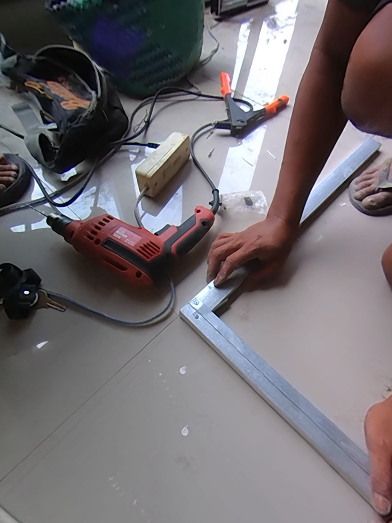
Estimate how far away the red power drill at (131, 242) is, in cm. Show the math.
Opposite edges: (46, 223), (215, 215)
Actual span ≈ 29.9 cm
Span in the image = √((215 − 46)² + (223 − 215)²) = 169 px
Focal length ≈ 260 px
Depth = focal length × actual span / span in the image = 260 × 29.9 / 169 = 46.0 cm
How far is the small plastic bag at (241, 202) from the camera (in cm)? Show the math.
Opposite edges: (221, 202), (267, 202)
Actual span ≈ 9.3 cm
Span in the image = 267 − 221 = 46 px
Depth = focal length × actual span / span in the image = 260 × 9.3 / 46 = 52.6 cm
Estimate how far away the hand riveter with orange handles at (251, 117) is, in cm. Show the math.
Opposite edges: (219, 76), (288, 102)
Actual span ≈ 19.4 cm
Span in the image = √((288 − 219)² + (102 − 76)²) = 74 px
Depth = focal length × actual span / span in the image = 260 × 19.4 / 74 = 68.2 cm
